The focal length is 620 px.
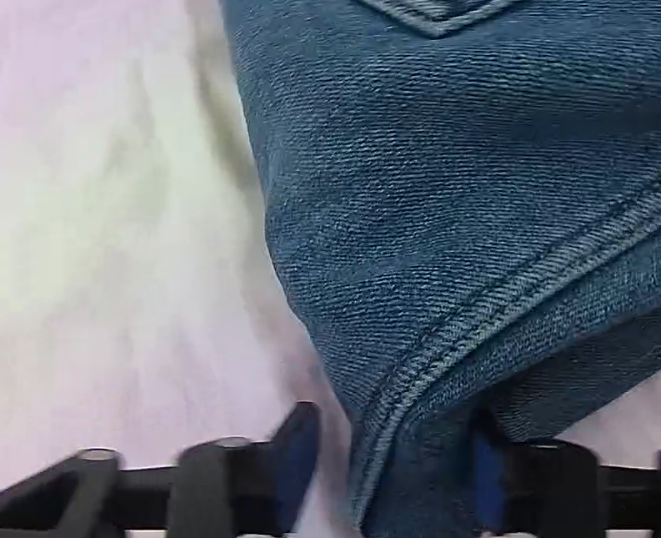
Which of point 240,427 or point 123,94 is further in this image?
point 123,94

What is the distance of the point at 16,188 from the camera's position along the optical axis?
22.7 centimetres

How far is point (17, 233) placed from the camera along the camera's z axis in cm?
22.1

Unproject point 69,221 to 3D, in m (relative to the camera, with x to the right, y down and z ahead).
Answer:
(-0.098, -0.018, 0.218)

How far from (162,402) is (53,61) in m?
0.155

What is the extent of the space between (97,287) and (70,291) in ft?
0.040

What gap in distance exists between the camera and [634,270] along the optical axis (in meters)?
0.109

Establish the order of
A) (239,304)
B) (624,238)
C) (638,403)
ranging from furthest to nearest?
1. (239,304)
2. (638,403)
3. (624,238)

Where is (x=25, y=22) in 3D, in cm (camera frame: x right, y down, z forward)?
(-14.5, -11.3, 25.0)

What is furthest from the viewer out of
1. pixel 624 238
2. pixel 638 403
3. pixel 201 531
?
pixel 638 403

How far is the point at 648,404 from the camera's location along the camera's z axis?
0.165 meters

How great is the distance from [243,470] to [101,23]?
0.213m

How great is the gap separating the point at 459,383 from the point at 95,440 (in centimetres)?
13.7

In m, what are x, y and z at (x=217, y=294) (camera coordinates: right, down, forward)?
(-0.037, 0.008, 0.198)

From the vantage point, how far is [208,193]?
0.684 ft

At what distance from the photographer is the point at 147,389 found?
19.5 cm

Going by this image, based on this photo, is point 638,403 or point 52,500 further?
point 638,403

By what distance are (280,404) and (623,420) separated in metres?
0.103

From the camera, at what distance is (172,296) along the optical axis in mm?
201

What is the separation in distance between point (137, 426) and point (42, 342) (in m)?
0.050

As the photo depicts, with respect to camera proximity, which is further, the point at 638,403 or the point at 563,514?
the point at 638,403

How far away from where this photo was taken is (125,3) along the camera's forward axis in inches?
9.39

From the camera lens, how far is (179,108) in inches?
8.68
